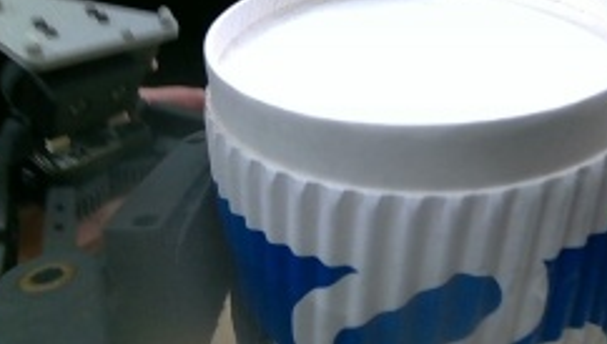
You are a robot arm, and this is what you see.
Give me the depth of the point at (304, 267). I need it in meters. 0.063 meters
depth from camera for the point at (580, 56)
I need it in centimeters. 6.3 centimeters
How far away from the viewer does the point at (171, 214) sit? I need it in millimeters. 75 millimeters
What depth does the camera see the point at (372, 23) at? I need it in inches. 3.1 inches
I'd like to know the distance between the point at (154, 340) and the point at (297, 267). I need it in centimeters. 2.5 centimeters
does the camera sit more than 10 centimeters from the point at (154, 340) no
